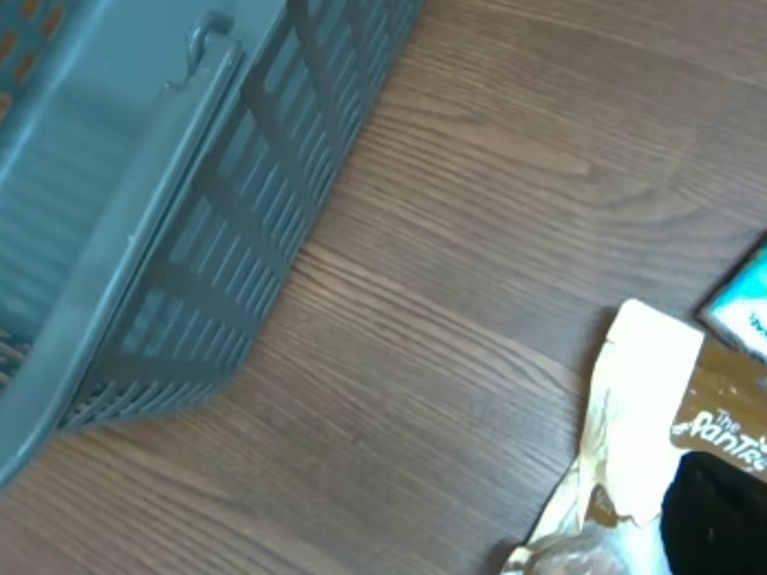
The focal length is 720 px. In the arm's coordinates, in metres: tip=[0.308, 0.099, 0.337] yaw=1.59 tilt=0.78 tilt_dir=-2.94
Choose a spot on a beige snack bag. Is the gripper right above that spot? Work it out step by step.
Beige snack bag: pixel (684, 397)
Going straight down, the gripper lands at: (412, 465)
Error right in the image ≈ 0.139 m
Error up in the image ≈ 0.034 m
Image right, in the arm's axes = (cos(yaw), sin(yaw)) = (cos(1.59), sin(1.59)) = (-0.019, 1.000)
Image up, in the arm's axes = (-sin(yaw), cos(yaw)) = (-1.000, -0.019)
Move = error right * image right + error up * image up = 0.139 * (-0.019, 1.000) + 0.034 * (-1.000, -0.019) = (-0.037, 0.138) m
Goal = tip + move = (0.308, 0.099) + (-0.037, 0.138) = (0.271, 0.237) m
Distance to move = sqrt((-0.037)^2 + 0.138^2) = 0.143 m
Lined up (within 0.02 m)? 0.143 >= 0.02, so no
